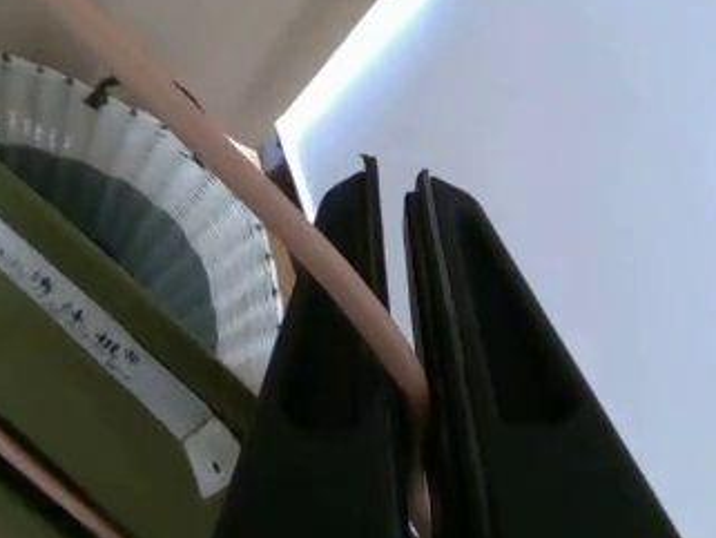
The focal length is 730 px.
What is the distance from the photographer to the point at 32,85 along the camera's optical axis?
741 millimetres

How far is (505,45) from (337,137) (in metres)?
0.374

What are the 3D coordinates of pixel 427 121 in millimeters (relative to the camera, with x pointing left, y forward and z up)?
(-104, 1092, 222)

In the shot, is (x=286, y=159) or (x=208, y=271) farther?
(x=286, y=159)

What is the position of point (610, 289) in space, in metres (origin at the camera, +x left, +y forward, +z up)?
(-0.301, 0.880, -0.023)

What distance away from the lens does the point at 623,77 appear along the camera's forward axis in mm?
847

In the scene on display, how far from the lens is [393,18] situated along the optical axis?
1131mm

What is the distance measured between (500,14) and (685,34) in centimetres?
26.3

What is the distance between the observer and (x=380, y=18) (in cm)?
115.4

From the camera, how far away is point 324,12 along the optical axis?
116.8 cm

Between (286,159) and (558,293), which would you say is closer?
(558,293)

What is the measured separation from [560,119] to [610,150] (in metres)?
0.081

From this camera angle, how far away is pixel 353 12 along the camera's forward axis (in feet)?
3.892

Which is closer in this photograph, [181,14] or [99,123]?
[99,123]

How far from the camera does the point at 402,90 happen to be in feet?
3.691

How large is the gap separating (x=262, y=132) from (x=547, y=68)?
686 mm

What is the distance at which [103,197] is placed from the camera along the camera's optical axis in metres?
0.857

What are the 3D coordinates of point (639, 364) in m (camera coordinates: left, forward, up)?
(-0.326, 0.859, -0.110)

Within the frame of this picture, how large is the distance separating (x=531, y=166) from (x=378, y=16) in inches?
15.30

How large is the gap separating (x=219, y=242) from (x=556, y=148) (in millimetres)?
437

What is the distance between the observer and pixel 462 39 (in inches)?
40.37
